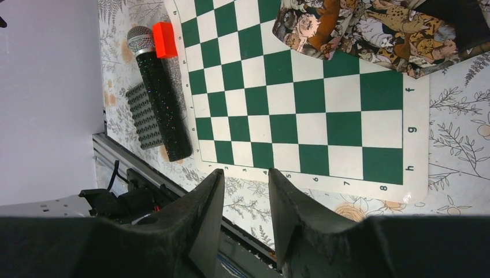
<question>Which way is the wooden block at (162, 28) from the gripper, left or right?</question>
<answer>Left, as far as I can tell.</answer>
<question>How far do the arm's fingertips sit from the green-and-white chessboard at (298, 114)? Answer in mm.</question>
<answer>About 169 mm.</answer>
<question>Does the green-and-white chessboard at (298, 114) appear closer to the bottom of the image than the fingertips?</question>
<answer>No.</answer>
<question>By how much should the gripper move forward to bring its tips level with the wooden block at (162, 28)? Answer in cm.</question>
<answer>About 30.2 cm along the axis.</answer>
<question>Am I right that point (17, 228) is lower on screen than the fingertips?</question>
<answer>Yes.</answer>
